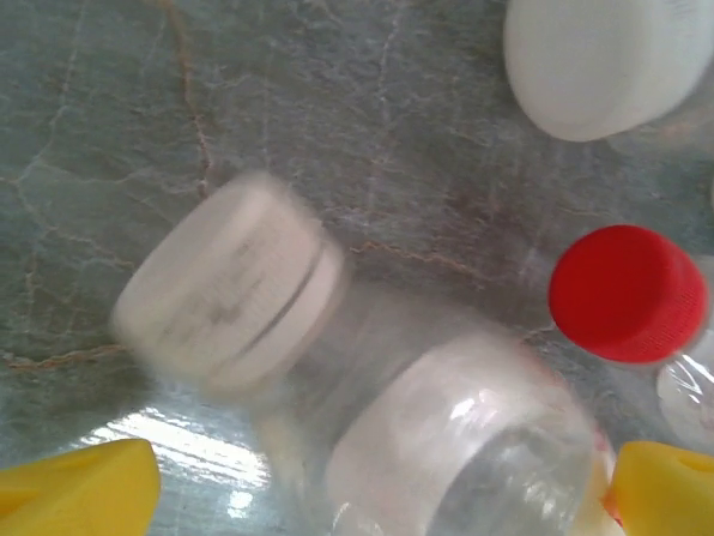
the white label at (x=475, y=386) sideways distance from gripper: 16 mm to the right
